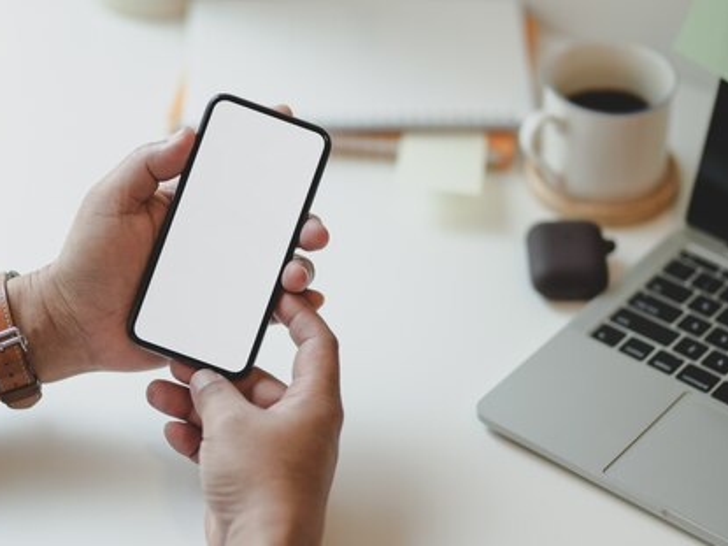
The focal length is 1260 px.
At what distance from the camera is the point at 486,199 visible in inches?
42.3

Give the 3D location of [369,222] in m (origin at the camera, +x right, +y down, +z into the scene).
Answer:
(0.00, -0.04, 1.05)

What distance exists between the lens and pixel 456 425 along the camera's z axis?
2.92 feet

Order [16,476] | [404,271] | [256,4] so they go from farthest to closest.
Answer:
[256,4], [404,271], [16,476]

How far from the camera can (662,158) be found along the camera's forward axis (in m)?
1.05

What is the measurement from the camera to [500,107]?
110 centimetres

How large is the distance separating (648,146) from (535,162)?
0.31 feet

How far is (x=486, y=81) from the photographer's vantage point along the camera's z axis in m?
1.13

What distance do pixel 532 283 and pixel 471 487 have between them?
20 cm

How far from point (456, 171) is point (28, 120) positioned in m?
0.39

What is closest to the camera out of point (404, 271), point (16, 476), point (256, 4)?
point (16, 476)

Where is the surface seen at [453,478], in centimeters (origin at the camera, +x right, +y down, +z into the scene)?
(6, 14, 85)

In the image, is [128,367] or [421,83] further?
[421,83]

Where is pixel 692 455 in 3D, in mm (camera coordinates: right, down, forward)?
(219, 122, 850)

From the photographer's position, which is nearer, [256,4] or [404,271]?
[404,271]

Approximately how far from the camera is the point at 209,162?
867 mm

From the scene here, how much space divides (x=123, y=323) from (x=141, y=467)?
10 centimetres

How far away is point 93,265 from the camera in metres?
0.86

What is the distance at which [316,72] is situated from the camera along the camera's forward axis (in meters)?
1.13

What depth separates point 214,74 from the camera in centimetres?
112

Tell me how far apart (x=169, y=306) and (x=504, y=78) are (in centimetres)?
42

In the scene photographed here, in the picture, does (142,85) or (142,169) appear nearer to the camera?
(142,169)

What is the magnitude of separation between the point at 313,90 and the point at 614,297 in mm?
330
